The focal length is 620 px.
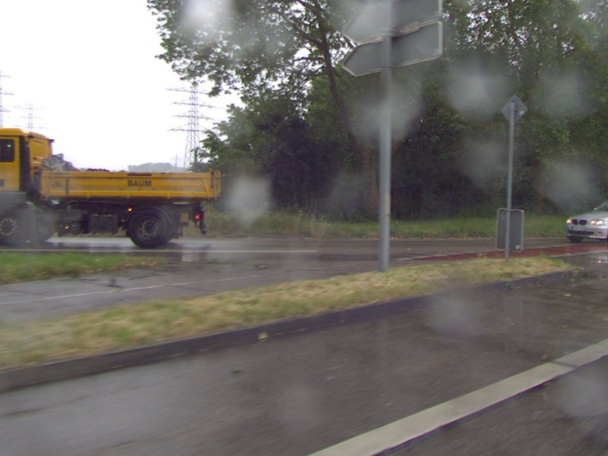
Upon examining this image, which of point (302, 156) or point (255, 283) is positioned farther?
point (302, 156)

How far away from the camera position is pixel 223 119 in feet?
137

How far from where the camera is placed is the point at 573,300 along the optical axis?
28.7ft

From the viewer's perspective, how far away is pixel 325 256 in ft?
46.2

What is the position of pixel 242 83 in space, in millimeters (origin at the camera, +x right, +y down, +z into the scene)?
(-2824, -6303, 27845)

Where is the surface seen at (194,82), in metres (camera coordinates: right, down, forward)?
(-4.09, -5.21, 22.81)

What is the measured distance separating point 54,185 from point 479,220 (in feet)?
52.1

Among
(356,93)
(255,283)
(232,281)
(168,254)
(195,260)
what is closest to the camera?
(255,283)

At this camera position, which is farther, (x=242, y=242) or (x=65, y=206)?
(x=242, y=242)

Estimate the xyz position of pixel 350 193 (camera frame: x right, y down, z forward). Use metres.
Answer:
(1.92, -1.40, 25.87)

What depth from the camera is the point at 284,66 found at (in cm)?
2668

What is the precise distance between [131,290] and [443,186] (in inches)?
1025

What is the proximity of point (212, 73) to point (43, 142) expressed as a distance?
27.5 feet

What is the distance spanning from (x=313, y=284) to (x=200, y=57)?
48.5ft

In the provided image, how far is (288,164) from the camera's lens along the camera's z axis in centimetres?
2559

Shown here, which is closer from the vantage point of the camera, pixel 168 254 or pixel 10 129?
pixel 168 254

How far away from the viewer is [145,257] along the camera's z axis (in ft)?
43.7

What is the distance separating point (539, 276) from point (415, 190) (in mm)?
21761

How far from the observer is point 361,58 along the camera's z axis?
1132 cm

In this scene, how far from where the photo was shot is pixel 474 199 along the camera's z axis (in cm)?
3392

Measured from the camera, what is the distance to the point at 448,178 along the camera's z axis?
3153 centimetres

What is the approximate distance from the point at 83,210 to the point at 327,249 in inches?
252

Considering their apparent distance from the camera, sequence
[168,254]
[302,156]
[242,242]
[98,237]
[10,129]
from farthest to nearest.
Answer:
1. [302,156]
2. [98,237]
3. [242,242]
4. [10,129]
5. [168,254]
